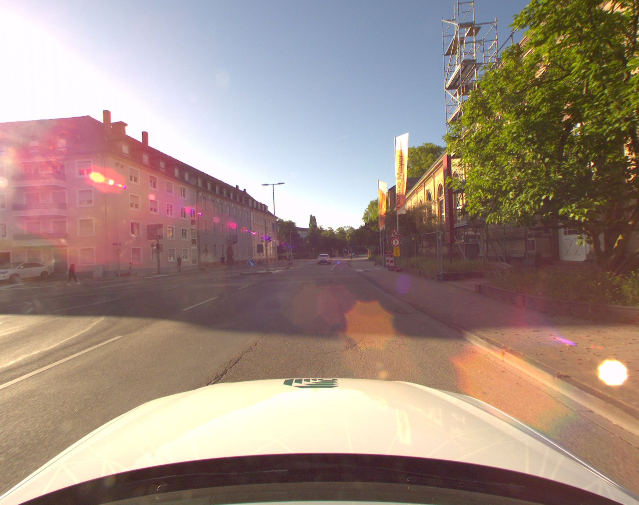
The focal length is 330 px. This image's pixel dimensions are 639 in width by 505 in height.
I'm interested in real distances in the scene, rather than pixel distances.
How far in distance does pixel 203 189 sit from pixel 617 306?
47.3m

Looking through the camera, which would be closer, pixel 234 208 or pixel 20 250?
pixel 20 250

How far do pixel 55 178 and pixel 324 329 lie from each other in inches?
1309

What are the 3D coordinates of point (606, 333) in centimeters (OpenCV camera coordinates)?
(447, 124, 536)

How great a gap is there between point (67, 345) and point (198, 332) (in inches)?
86.8

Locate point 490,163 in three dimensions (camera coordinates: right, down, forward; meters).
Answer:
(4.26, -2.19, 8.47)

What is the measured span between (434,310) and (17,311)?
1275cm

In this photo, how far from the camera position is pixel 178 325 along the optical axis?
283 inches

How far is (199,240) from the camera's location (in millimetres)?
45963

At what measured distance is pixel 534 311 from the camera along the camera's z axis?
7.21 m

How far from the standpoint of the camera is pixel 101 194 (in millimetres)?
29238

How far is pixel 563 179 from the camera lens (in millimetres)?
7289

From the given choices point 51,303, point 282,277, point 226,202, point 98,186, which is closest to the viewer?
point 51,303

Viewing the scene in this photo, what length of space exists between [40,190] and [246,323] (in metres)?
33.8

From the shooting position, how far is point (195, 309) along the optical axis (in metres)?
9.29

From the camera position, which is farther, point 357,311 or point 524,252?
point 524,252

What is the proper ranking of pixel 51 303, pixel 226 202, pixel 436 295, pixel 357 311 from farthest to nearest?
pixel 226 202 → pixel 51 303 → pixel 436 295 → pixel 357 311

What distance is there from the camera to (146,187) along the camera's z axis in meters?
34.7

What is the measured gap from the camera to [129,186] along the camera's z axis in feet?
105

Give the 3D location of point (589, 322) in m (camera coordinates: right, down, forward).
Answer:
(4.71, 1.22, 5.99)

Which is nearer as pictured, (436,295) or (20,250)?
(436,295)

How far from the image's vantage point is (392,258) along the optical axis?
80.3ft

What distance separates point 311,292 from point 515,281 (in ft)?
23.1
